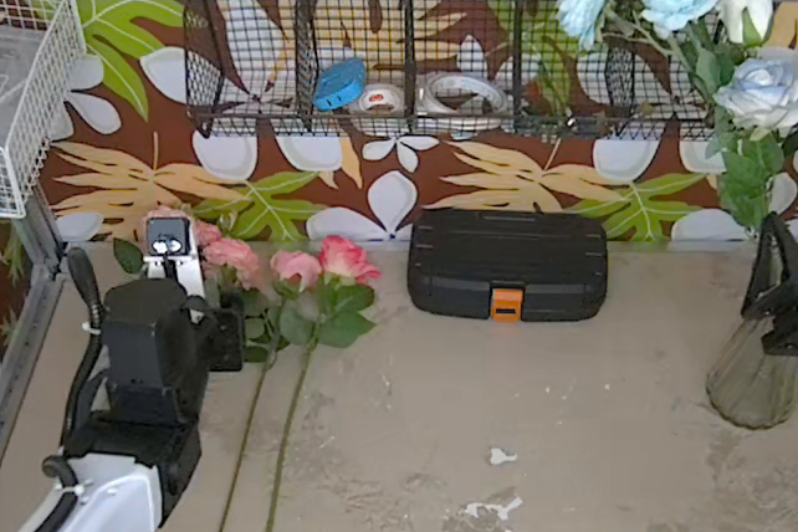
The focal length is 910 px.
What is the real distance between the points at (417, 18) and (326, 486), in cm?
51.8
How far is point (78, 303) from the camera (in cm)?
118.5
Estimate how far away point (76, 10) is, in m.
0.951
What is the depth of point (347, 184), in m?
1.191
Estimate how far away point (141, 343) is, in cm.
64.1
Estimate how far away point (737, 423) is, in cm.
104.5
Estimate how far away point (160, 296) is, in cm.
66.9
